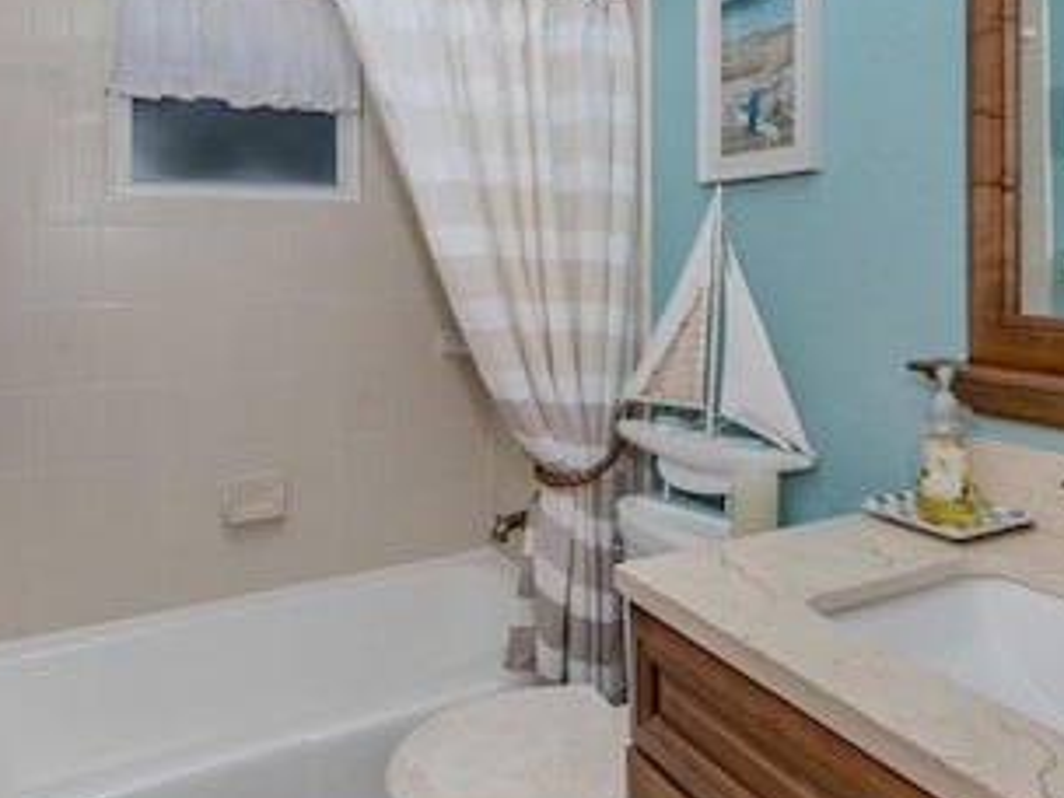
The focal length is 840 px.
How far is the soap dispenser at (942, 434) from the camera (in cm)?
107.9
